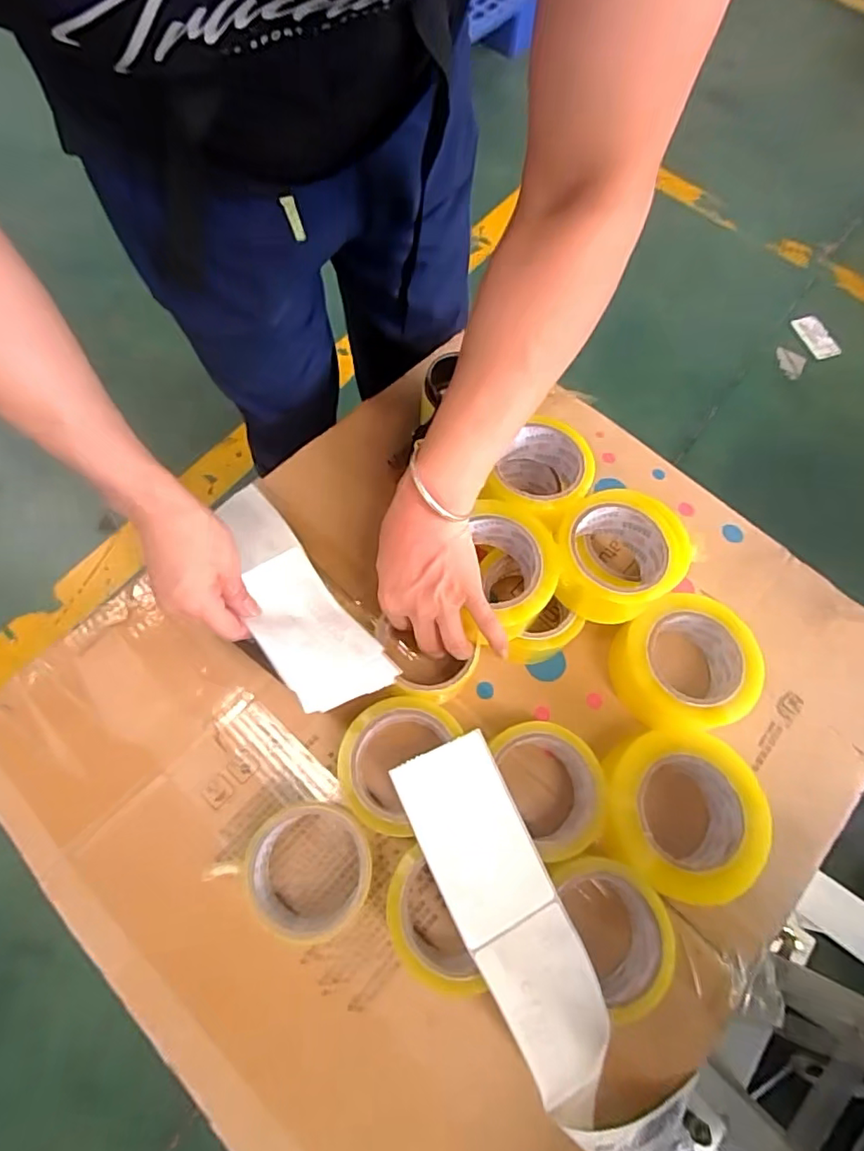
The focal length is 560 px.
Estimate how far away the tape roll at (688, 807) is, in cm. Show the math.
Endpoints: (688, 731), (689, 905)
True span ≈ 14.1 cm
Span in pixels = √((689 − 688)² + (905 − 731)²) = 174 px
Depth = focal length × true span / span in pixels = 560 × 14.1 / 174 = 45.4 cm
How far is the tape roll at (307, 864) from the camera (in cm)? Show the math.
Endpoints: (307, 803), (307, 941)
True span ≈ 10.6 cm
Span in pixels = 941 − 803 = 138 px
Depth = focal length × true span / span in pixels = 560 × 10.6 / 138 = 43.0 cm
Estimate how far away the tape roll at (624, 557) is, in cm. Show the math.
Endpoints: (559, 557), (692, 557)
True span ≈ 11.6 cm
Span in pixels = 692 − 559 = 133 px
Depth = focal length × true span / span in pixels = 560 × 11.6 / 133 = 48.8 cm
